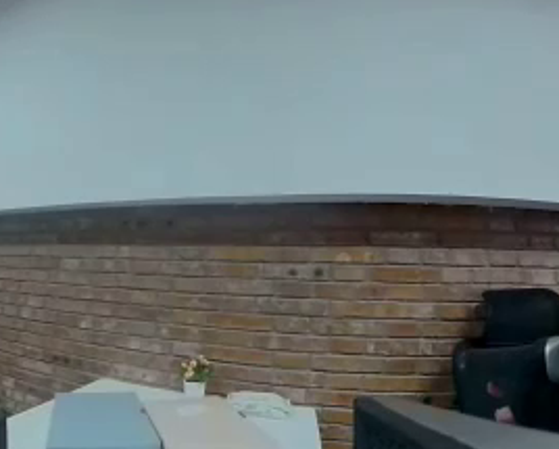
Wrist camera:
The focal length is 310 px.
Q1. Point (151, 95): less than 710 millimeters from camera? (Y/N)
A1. N

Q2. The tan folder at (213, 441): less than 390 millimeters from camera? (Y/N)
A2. N

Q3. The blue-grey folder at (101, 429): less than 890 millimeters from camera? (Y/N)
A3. Y

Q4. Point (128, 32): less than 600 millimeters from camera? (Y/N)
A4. N

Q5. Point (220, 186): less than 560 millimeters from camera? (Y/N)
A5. N

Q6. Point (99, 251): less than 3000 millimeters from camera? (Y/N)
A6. Y

